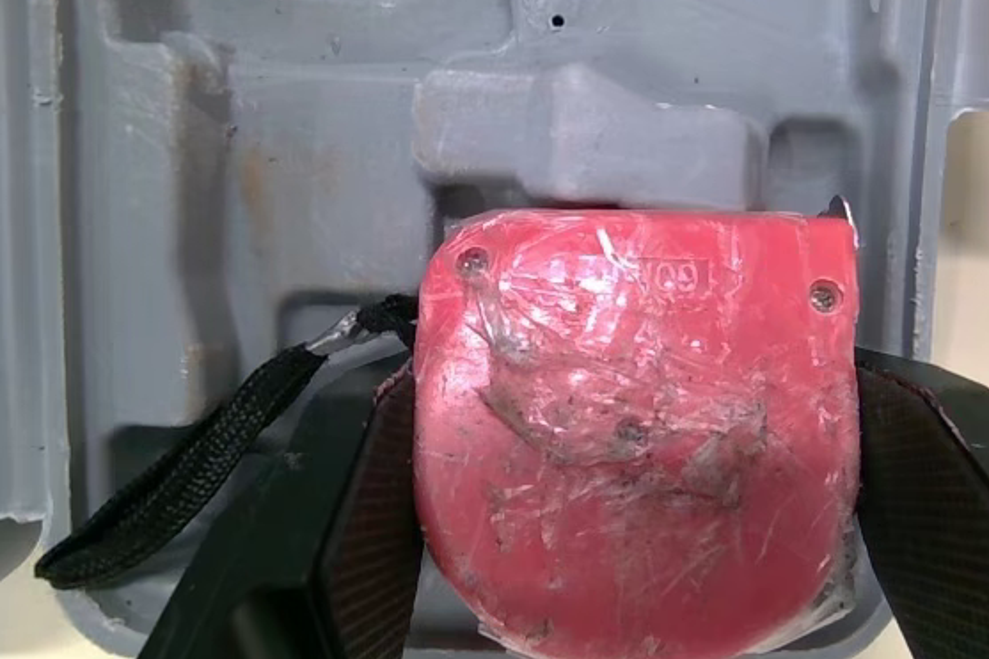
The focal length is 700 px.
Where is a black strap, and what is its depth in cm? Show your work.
Location: (160, 501)
Opposite edges: (52, 585), (410, 296)
Span in the image = √((410 - 52)² + (585 - 296)²) = 460 px
Actual span ≈ 6.1 cm
Depth = focal length × actual span / span in the image = 700 × 6.1 / 460 = 9.3 cm
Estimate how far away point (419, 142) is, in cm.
10.1
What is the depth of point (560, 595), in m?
0.079
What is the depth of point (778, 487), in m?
0.080
